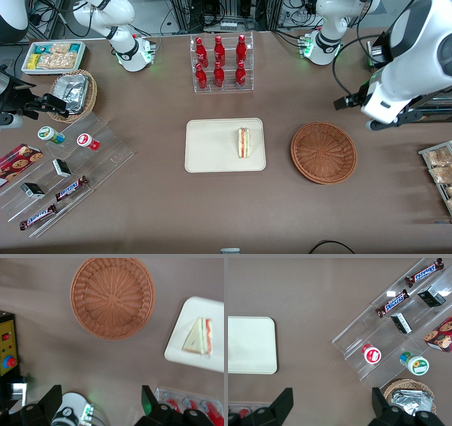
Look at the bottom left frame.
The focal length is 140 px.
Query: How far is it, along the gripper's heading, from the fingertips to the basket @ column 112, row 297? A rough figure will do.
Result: Around 15 in
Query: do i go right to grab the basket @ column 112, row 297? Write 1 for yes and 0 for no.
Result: 1
